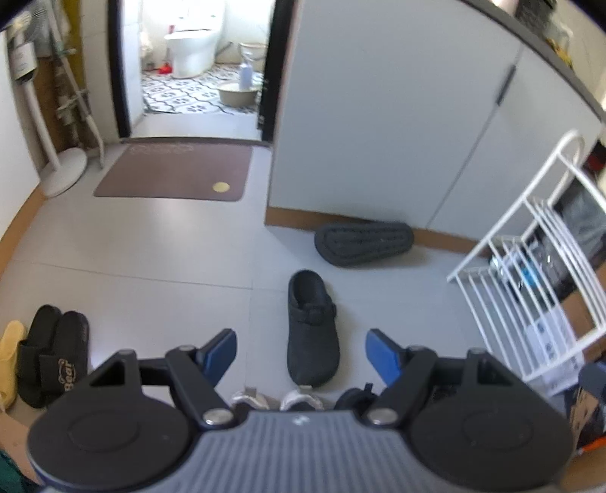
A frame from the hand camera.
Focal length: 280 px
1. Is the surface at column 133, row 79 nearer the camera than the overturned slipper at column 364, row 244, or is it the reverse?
The overturned slipper at column 364, row 244
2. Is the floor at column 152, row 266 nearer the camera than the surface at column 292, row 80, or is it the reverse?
The surface at column 292, row 80
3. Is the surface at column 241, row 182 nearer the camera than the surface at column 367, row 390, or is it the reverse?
The surface at column 367, row 390
